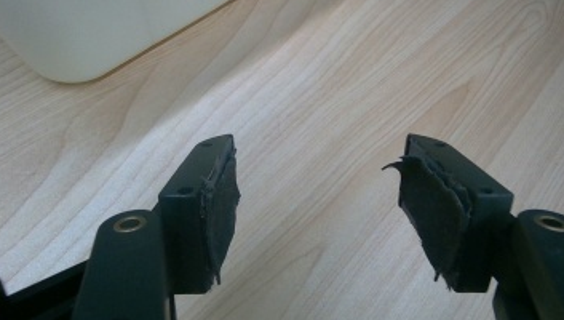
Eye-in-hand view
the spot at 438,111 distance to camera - 204 millimeters
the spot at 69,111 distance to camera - 180 millimeters
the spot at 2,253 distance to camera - 150 millimeters
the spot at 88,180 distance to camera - 167 millimeters
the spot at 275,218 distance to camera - 168 millimeters
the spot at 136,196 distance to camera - 166 millimeters
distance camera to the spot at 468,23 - 239 millimeters
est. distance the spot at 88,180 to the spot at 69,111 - 40 millimeters
